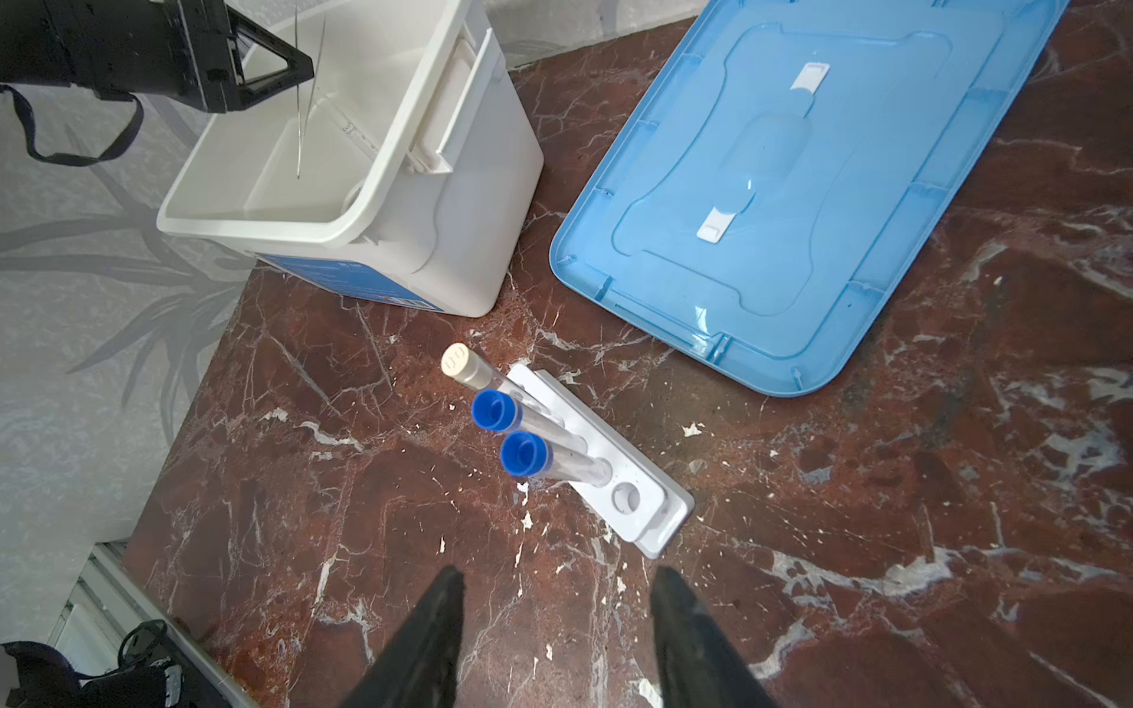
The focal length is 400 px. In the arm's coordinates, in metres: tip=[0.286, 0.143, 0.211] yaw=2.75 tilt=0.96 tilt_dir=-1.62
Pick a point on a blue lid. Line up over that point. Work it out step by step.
Blue lid: at (765, 197)
Where the gripper would land: (683, 557)
Error right in the picture ≈ 0.096 m
Error up in the picture ≈ 0.237 m
Picture right, in the arm's axes = (cos(yaw), sin(yaw)) = (cos(2.75), sin(2.75)) = (-0.924, 0.382)
Picture up, in the arm's axes = (-sin(yaw), cos(yaw)) = (-0.382, -0.924)
Move = error right × picture right + error up × picture up = 0.096 × (-0.924, 0.382) + 0.237 × (-0.382, -0.924) = (-0.179, -0.182) m
Target = tip + move = (0.286, 0.143) + (-0.179, -0.182) = (0.107, -0.039) m
Length of the move = √((-0.179)² + (-0.182)²) = 0.255 m
Lined up before moving (within 0.02 m)? 0.255 ≥ 0.02, so no
